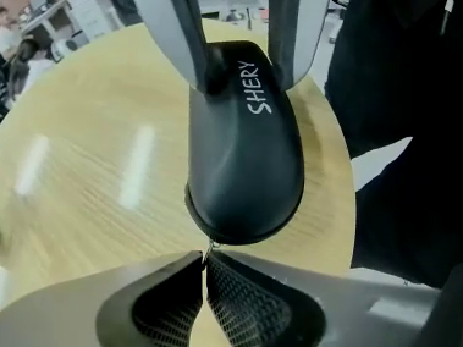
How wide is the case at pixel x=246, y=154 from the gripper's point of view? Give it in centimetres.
Probably around 6.6 cm.

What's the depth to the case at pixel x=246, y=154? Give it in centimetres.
The camera is 9.2 cm from the case at pixel x=246, y=154.

